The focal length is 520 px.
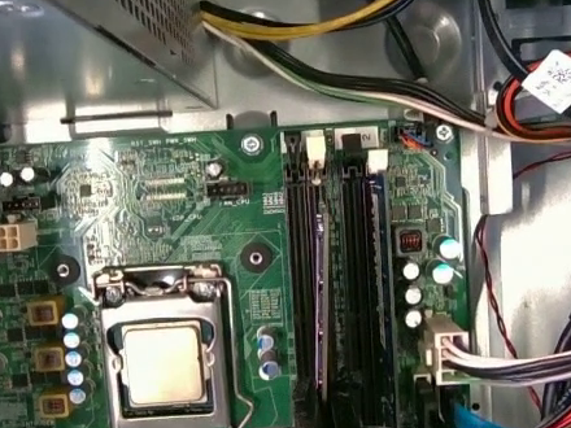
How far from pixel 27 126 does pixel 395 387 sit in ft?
0.58

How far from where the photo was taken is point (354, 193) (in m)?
0.18

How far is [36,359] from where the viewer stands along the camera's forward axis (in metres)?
0.20

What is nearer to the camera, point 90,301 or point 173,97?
point 173,97

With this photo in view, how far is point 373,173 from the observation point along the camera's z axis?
6.92 inches

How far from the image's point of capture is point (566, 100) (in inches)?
5.08

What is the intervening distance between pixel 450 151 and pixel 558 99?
0.07 m

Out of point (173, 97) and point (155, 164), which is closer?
point (173, 97)

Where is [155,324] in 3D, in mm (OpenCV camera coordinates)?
(-50, 42, 198)

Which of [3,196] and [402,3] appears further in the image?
[3,196]

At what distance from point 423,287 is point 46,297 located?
0.14 metres

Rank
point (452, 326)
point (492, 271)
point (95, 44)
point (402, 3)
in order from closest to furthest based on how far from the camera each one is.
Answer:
point (95, 44), point (402, 3), point (452, 326), point (492, 271)

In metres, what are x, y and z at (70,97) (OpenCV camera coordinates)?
(-0.063, -0.034, 0.150)

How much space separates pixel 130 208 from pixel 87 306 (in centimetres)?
4.2

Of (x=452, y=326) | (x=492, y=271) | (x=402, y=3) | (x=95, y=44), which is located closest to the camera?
(x=95, y=44)

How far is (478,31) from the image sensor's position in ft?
0.65

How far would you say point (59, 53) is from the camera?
94 mm

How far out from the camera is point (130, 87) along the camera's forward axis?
138 millimetres

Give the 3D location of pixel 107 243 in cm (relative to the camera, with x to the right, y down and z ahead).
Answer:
(-6.9, 1.1, 20.1)

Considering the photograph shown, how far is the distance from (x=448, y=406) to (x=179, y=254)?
0.11 meters

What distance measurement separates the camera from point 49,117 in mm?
195

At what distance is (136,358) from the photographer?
0.20 meters

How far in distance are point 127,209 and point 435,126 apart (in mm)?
121
